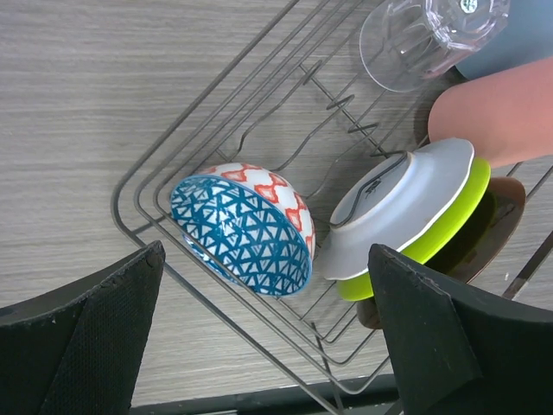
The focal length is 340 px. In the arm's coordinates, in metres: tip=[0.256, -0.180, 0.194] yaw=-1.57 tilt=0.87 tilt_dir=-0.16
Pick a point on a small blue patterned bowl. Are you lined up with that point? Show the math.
Small blue patterned bowl: pixel (251, 237)
Where the gripper would land, going straight down: (240, 226)
Error right in the picture ≈ 0.009 m
Error up in the picture ≈ -0.010 m
Picture right, in the arm's axes = (cos(yaw), sin(yaw)) = (cos(-1.57), sin(-1.57)) = (0.001, -1.000)
Picture up, in the arm's axes = (-sin(yaw), cos(yaw)) = (1.000, 0.001)
Move = error right × picture right + error up × picture up = 0.009 × (0.001, -1.000) + (-0.010) × (1.000, 0.001) = (-0.010, -0.009) m
New position = tip + move = (0.256, -0.180) + (-0.010, -0.009) = (0.246, -0.189) m
Length of the move = √((-0.010)² + (-0.009)²) = 0.013 m
Lined up (within 0.02 m)? 0.013 < 0.02, so yes
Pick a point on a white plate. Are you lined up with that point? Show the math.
White plate: pixel (398, 207)
Where the gripper would land, going straight down: (240, 226)
Error right in the picture ≈ 0.094 m
Error up in the picture ≈ 0.018 m
Picture right, in the arm's axes = (cos(yaw), sin(yaw)) = (cos(-1.57), sin(-1.57)) = (0.001, -1.000)
Picture up, in the arm's axes = (-sin(yaw), cos(yaw)) = (1.000, 0.001)
Move = error right × picture right + error up × picture up = 0.094 × (0.001, -1.000) + 0.018 × (1.000, 0.001) = (0.018, -0.094) m
New position = tip + move = (0.256, -0.180) + (0.018, -0.094) = (0.274, -0.274) m
Length of the move = √(0.018² + (-0.094)²) = 0.096 m
Lined up (within 0.02 m)? 0.096 ≥ 0.02, so no
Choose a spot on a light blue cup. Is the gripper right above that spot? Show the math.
Light blue cup: pixel (524, 42)
Where the gripper would land, going straight down: (240, 226)
Error right in the picture ≈ 0.221 m
Error up in the picture ≈ 0.148 m
Picture right, in the arm's axes = (cos(yaw), sin(yaw)) = (cos(-1.57), sin(-1.57)) = (0.001, -1.000)
Picture up, in the arm's axes = (-sin(yaw), cos(yaw)) = (1.000, 0.001)
Move = error right × picture right + error up × picture up = 0.221 × (0.001, -1.000) + 0.148 × (1.000, 0.001) = (0.148, -0.221) m
New position = tip + move = (0.256, -0.180) + (0.148, -0.221) = (0.404, -0.401) m
Length of the move = √(0.148² + (-0.221)²) = 0.266 m
Lined up (within 0.02 m)? 0.266 ≥ 0.02, so no
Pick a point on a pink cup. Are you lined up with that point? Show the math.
Pink cup: pixel (499, 111)
Where the gripper would land, going straight down: (240, 226)
Error right in the picture ≈ 0.188 m
Error up in the picture ≈ 0.089 m
Picture right, in the arm's axes = (cos(yaw), sin(yaw)) = (cos(-1.57), sin(-1.57)) = (0.001, -1.000)
Picture up, in the arm's axes = (-sin(yaw), cos(yaw)) = (1.000, 0.001)
Move = error right × picture right + error up × picture up = 0.188 × (0.001, -1.000) + 0.089 × (1.000, 0.001) = (0.089, -0.188) m
New position = tip + move = (0.256, -0.180) + (0.089, -0.188) = (0.345, -0.368) m
Length of the move = √(0.089² + (-0.188)²) = 0.208 m
Lined up (within 0.02 m)? 0.208 ≥ 0.02, so no
